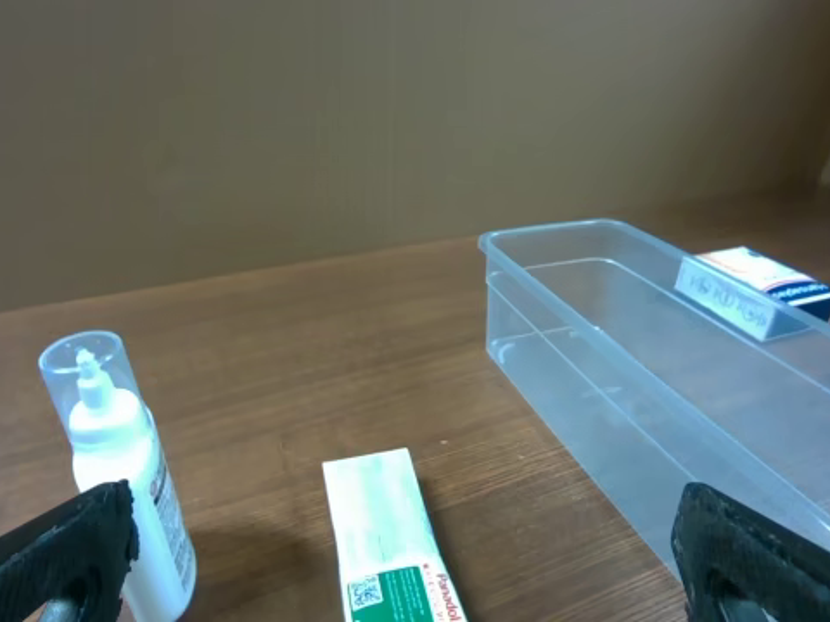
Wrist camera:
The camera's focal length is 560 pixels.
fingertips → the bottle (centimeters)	16.6
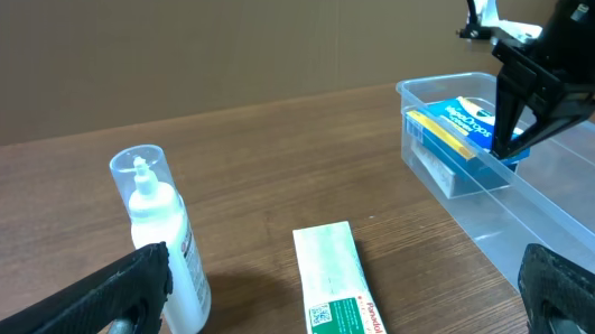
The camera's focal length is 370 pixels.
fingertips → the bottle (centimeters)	16.5
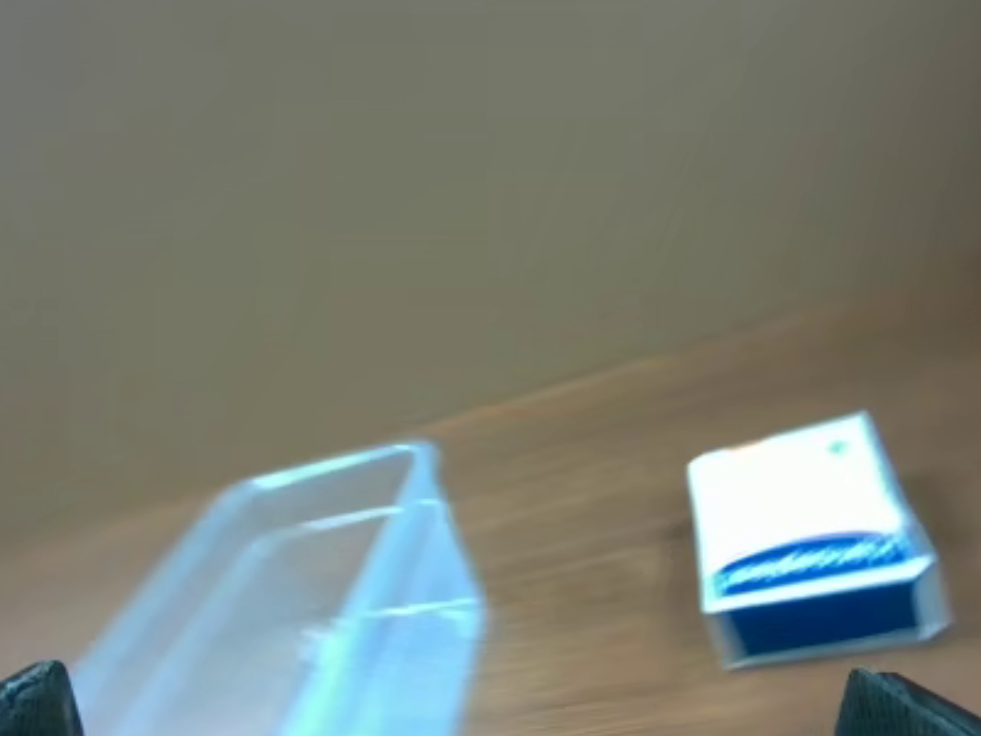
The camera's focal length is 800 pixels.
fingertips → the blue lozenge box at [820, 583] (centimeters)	24.2
